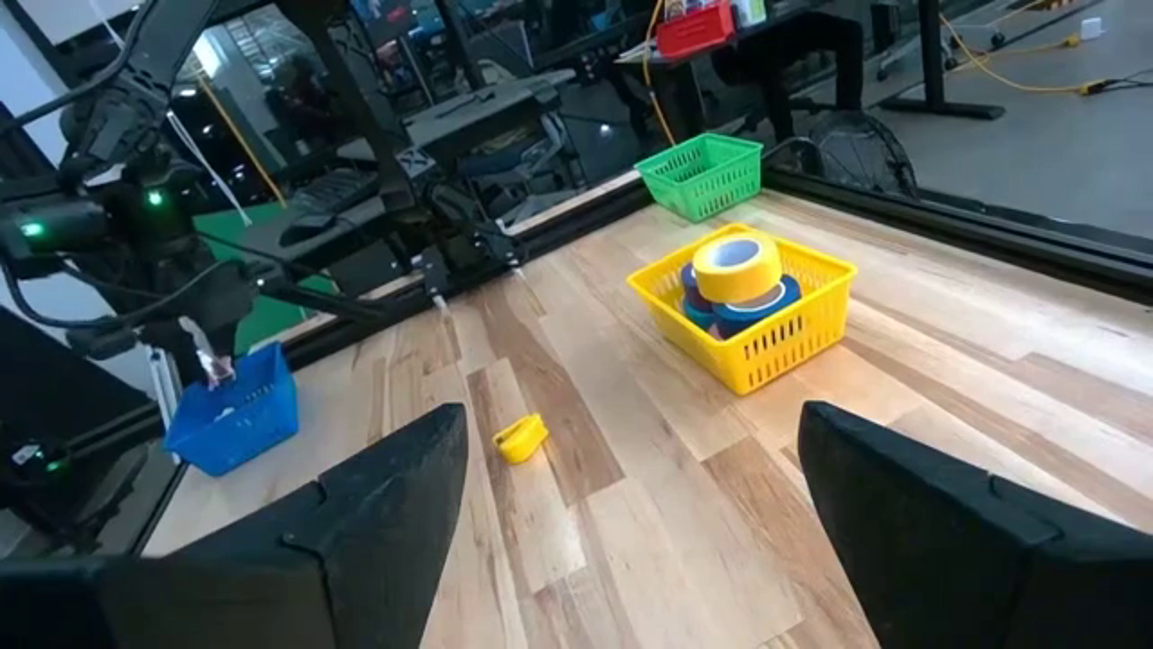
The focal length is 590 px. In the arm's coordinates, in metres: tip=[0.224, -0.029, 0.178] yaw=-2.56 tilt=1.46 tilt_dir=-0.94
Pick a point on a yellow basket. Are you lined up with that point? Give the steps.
Yellow basket: at (746, 359)
Spot straight below the gripper: below the image
Gap right in the image: about 0.040 m
Gap up in the image: about 0.242 m
Image right, in the arm's axes = (cos(yaw), sin(yaw)) = (cos(-2.56), sin(-2.56)) = (-0.836, -0.549)
Image up, in the arm's axes = (-sin(yaw), cos(yaw)) = (0.549, -0.836)
Move = gap right * image right + gap up * image up = 0.040 * (-0.836, -0.549) + 0.242 * (0.549, -0.836) = (0.099, -0.224) m
Goal = tip + move = (0.224, -0.029) + (0.099, -0.224) = (0.323, -0.253) m
Length of the move = sqrt(0.099^2 + (-0.224)^2) = 0.245 m
Lined up (within 0.02 m)? 0.245 >= 0.02, so no
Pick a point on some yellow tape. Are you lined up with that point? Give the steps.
Yellow tape: at (734, 260)
Spot straight below the gripper: below the image
Gap right in the image: about 0.058 m
Gap up in the image: about 0.315 m
Image right, in the arm's axes = (cos(yaw), sin(yaw)) = (cos(-2.56), sin(-2.56)) = (-0.836, -0.549)
Image up, in the arm's axes = (-sin(yaw), cos(yaw)) = (0.549, -0.836)
Move = gap right * image right + gap up * image up = 0.058 * (-0.836, -0.549) + 0.315 * (0.549, -0.836) = (0.124, -0.295) m
Goal = tip + move = (0.224, -0.029) + (0.124, -0.295) = (0.348, -0.324) m
Length of the move = sqrt(0.124^2 + (-0.295)^2) = 0.320 m
Lined up (within 0.02 m)? 0.320 >= 0.02, so no
